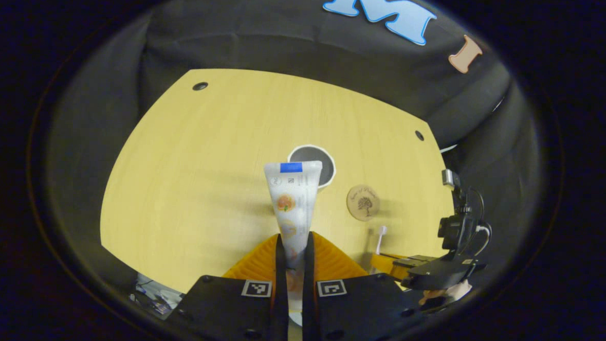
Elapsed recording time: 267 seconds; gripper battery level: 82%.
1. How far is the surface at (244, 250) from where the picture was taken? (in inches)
10.8 inches
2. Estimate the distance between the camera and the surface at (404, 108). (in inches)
25.0 inches
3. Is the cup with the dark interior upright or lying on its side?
Upright
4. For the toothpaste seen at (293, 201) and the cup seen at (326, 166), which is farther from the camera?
the cup
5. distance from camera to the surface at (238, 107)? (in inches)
17.2 inches
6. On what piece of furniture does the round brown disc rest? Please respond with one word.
Table
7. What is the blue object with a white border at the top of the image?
A letter M
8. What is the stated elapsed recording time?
The stated elapsed recording time is 267 seconds.
